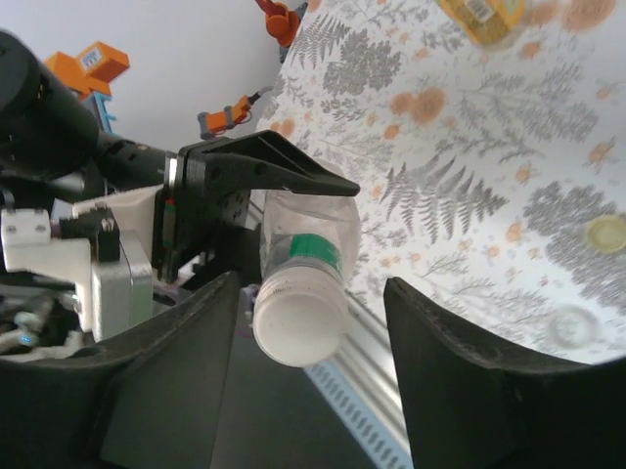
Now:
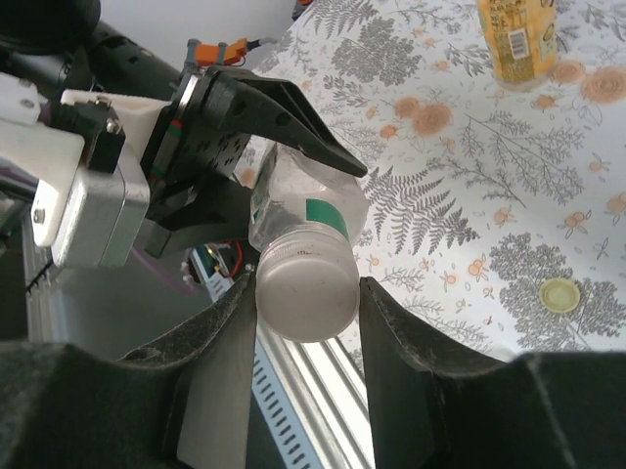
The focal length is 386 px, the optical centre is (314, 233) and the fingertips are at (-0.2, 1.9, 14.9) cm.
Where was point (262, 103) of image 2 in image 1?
[236, 162]
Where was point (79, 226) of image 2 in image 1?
[103, 308]
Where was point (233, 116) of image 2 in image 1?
[212, 182]
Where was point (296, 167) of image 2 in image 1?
[282, 208]
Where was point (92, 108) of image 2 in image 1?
[92, 215]
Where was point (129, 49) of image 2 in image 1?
[128, 149]
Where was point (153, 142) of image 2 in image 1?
[157, 221]
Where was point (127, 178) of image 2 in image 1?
[131, 260]
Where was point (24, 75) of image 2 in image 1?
[57, 193]
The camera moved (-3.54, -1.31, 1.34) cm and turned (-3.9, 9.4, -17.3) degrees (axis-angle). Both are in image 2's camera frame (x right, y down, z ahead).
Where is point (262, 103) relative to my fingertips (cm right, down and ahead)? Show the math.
Match in image 1: (236, 162)
Lens distortion: small
With the camera's turn undone = (236, 162) rotated by (3.9, -9.4, 17.3) degrees = (197, 100)
Parallax in x = 197 − 262 = -65 px
Pixels from centre = 197 − 314 = -117 px
Depth = (focal length × move right − pixels from centre × move ahead) / parallax = (386 × (-3.54) − (-117) × 1.34) / (-65) = (-1366.44 − (-156.78)) / (-65) = -1209.66 / (-65) = 18.6 cm
Right of the camera = (x − centre x) × depth / focal length = (262 − 314) × 18.6 / 386 = -2.5 cm
Down from the camera = (y − centre y) × depth / focal length = (103 − 233) × 18.6 / 386 = -6.3 cm
From the fingertips = (right, down, depth) − fingertips = (-2.5, -6.3, 18.6) − (-0.2, 1.9, 14.9) = (-2.3, -8.2, 3.7) cm
Would the fingertips close on that exact spot? no
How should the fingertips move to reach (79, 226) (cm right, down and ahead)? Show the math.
Match in image 1: (103, 308)
Lens distortion: small
With the camera's turn undone = (103, 308) rotated by (3.9, -9.4, 17.3) degrees = (3, 205)
Parallax in x = 3 − 79 = -76 px
Pixels from centre = 3 − 314 = -311 px
Depth = (focal length × move right − pixels from centre × move ahead) / parallax = (386 × (-3.54) − (-311) × 1.34) / (-76) = (-1366.44 − (-416.74)) / (-76) = -949.7 / (-76) = 12.5 cm
Right of the camera = (x − centre x) × depth / focal length = (79 − 314) × 12.5 / 386 = -7.6 cm
Down from the camera = (y − centre y) × depth / focal length = (226 − 233) × 12.5 / 386 = -0.2 cm
From the fingertips = (right, down, depth) − fingertips = (-7.6, -0.2, 12.5) − (-0.2, 1.9, 14.9) = (-7.4, -2.1, -2.4) cm
Would the fingertips close on that exact spot? no
